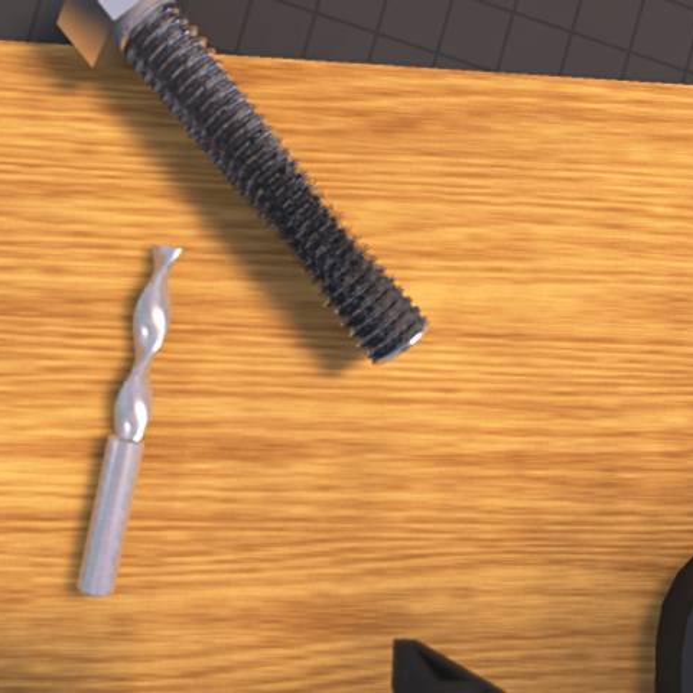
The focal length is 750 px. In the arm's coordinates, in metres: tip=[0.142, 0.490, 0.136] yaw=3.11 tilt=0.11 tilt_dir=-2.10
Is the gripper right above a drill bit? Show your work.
Drill bit: at (127, 436)
Where the gripper would land: (163, 522)
Gap right in the image ≈ -0.010 m
Gap up in the image ≈ 0.025 m
Image right, in the arm's axes = (cos(yaw), sin(yaw)) = (cos(3.11), sin(3.11)) = (-1.000, 0.032)
Image up, in the arm's axes = (-sin(yaw), cos(yaw)) = (-0.032, -1.000)
Move = gap right × image right + gap up × image up = -0.010 × (-1.000, 0.032) + 0.025 × (-0.032, -1.000) = (0.009, -0.025) m
Target = tip + move = (0.142, 0.490) + (0.009, -0.025) = (0.151, 0.465) m
Length of the move = √(0.009² + (-0.025)²) = 0.027 m
Lined up (within 0.02 m)? 0.027 ≥ 0.02, so no
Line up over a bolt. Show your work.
Bolt: at (247, 159)
Where the gripper would land: (163, 522)
Gap right in the image ≈ 0.020 m
Gap up in the image ≈ 0.098 m
Image right, in the arm's axes = (cos(yaw), sin(yaw)) = (cos(3.11), sin(3.11)) = (-1.000, 0.032)
Image up, in the arm's axes = (-sin(yaw), cos(yaw)) = (-0.032, -1.000)
Move = gap right × image right + gap up × image up = 0.020 × (-1.000, 0.032) + 0.098 × (-0.032, -1.000) = (-0.023, -0.097) m
Target = tip + move = (0.142, 0.490) + (-0.023, -0.097) = (0.119, 0.393) m
Length of the move = √((-0.023)² + (-0.097)²) = 0.100 m
Already lined up (within 0.02 m)? 0.100 ≥ 0.02, so no
